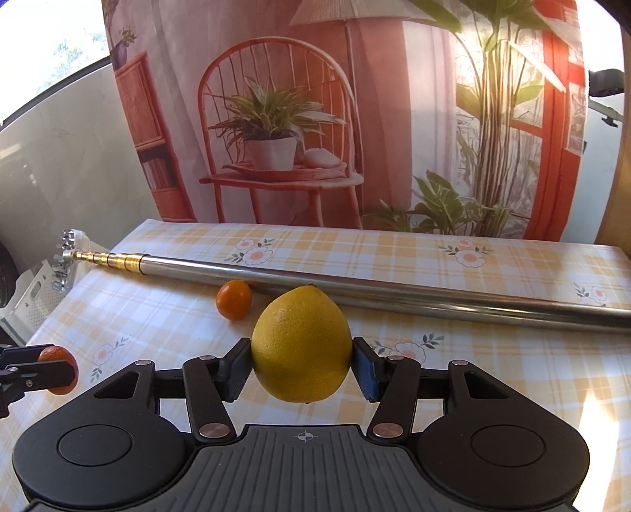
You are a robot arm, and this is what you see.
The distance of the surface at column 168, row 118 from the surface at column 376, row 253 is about 28.0 inches.
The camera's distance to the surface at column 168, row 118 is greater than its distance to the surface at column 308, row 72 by 7.2 inches.
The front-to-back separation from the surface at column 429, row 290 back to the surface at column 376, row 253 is 4.0 inches.
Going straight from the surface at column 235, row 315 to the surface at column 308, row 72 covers 20.3 inches.
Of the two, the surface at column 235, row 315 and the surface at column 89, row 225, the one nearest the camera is the surface at column 235, row 315.
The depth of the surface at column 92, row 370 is 10.1 inches.
